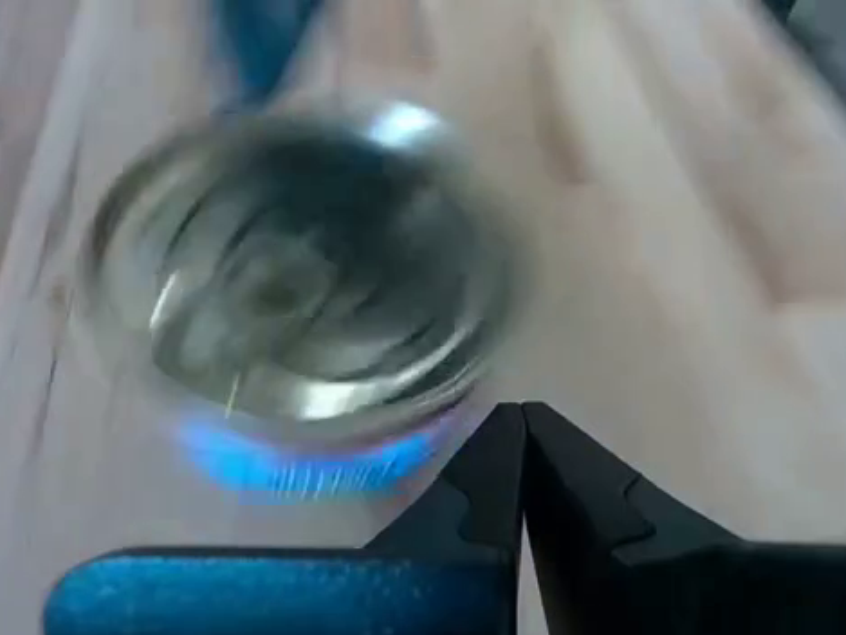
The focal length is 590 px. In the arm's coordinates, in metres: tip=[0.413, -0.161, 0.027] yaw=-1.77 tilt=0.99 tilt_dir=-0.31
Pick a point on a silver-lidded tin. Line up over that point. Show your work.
Silver-lidded tin: at (298, 273)
Where the gripper would land: (491, 499)
Offset right in the image ≈ -0.054 m
Offset up in the image ≈ 0.053 m
Image right, in the arm's axes = (cos(yaw), sin(yaw)) = (cos(-1.77), sin(-1.77)) = (-0.198, -0.980)
Image up, in the arm's axes = (-sin(yaw), cos(yaw)) = (0.980, -0.198)
Move = offset right · image right + offset up · image up = -0.054 · (-0.198, -0.980) + 0.053 · (0.980, -0.198) = (0.063, 0.042) m
New position = tip + move = (0.413, -0.161) + (0.063, 0.042) = (0.476, -0.119) m
Distance to move = √(0.063² + 0.042²) = 0.076 m
Lined up already (within 0.02 m)? 0.076 ≥ 0.02, so no
